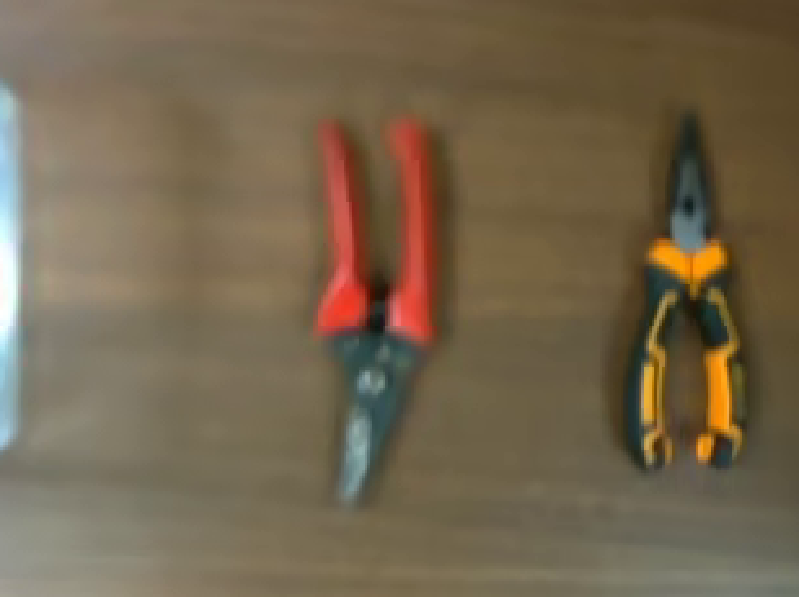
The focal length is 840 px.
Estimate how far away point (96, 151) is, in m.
0.37
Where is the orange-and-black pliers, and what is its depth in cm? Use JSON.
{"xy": [686, 262], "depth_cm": 37.7}
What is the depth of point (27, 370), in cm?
37.1
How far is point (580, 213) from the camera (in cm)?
38.8
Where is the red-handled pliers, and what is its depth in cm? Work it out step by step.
Pixel: (371, 321)
Opposite edges: (319, 311), (430, 311)
Size in the image = 430 - 319 = 111 px
True size ≈ 4.9 cm
Depth = focal length × true size / size in the image = 840 × 4.9 / 111 = 37.1 cm
